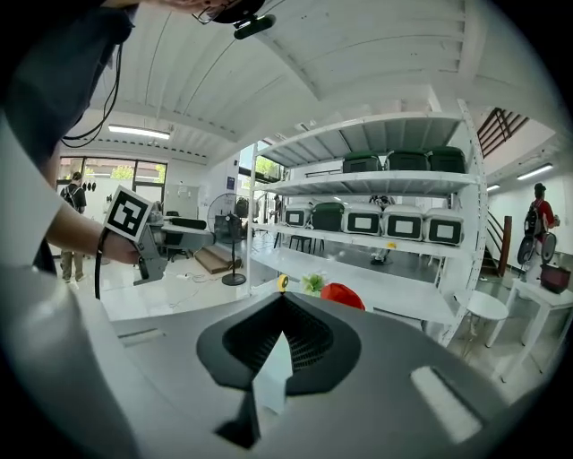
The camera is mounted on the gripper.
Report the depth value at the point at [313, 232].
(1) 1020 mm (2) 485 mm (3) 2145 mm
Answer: (1) 1020 mm
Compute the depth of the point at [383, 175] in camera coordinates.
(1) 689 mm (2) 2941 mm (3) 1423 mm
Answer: (1) 689 mm
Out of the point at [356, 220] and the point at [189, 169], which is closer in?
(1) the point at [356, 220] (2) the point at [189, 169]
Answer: (1) the point at [356, 220]
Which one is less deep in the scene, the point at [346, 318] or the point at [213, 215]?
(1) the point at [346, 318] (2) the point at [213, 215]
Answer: (1) the point at [346, 318]
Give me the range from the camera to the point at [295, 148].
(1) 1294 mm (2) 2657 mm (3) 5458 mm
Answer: (1) 1294 mm
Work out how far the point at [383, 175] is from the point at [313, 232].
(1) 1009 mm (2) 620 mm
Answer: (2) 620 mm
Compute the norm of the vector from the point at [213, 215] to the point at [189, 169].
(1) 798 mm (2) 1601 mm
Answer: (2) 1601 mm
